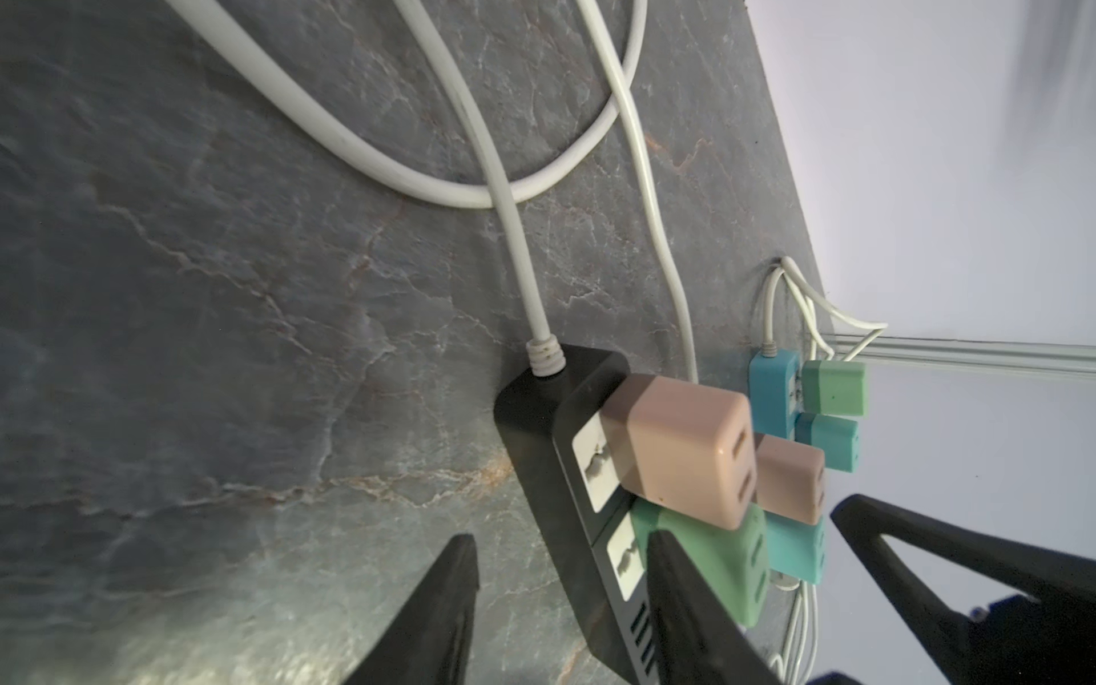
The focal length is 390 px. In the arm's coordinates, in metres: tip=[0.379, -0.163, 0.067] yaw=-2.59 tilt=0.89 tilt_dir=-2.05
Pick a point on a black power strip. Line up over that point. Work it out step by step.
Black power strip: at (542, 407)
Going straight down, the gripper lands at: (433, 490)
Offset right in the image ≈ 0.027 m
Offset up in the image ≈ 0.025 m
Image right, in the arm's axes = (cos(yaw), sin(yaw)) = (cos(-2.59), sin(-2.59)) = (-0.852, -0.524)
Image up, in the arm's axes = (-sin(yaw), cos(yaw)) = (0.524, -0.852)
Move = offset right × image right + offset up × image up = 0.027 × (-0.852, -0.524) + 0.025 × (0.524, -0.852) = (-0.010, -0.035) m
Target = tip + move = (0.379, -0.163) + (-0.010, -0.035) = (0.369, -0.198) m
Length of the move = √((-0.010)² + (-0.035)²) = 0.036 m
Lined up already (within 0.02 m)? 0.036 ≥ 0.02, so no
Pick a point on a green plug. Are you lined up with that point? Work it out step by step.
Green plug: at (728, 555)
Going straight down, the gripper lands at: (433, 490)
Offset right in the image ≈ 0.070 m
Offset up in the image ≈ -0.023 m
Image right, in the arm's axes = (cos(yaw), sin(yaw)) = (cos(-2.59), sin(-2.59)) = (-0.852, -0.524)
Image up, in the arm's axes = (-sin(yaw), cos(yaw)) = (0.524, -0.852)
Move = offset right × image right + offset up × image up = 0.070 × (-0.852, -0.524) + (-0.023) × (0.524, -0.852) = (-0.072, -0.017) m
Target = tip + move = (0.379, -0.163) + (-0.072, -0.017) = (0.307, -0.180) m
Length of the move = √((-0.072)² + (-0.017)²) = 0.074 m
Lined up (within 0.02 m)? 0.074 ≥ 0.02, so no
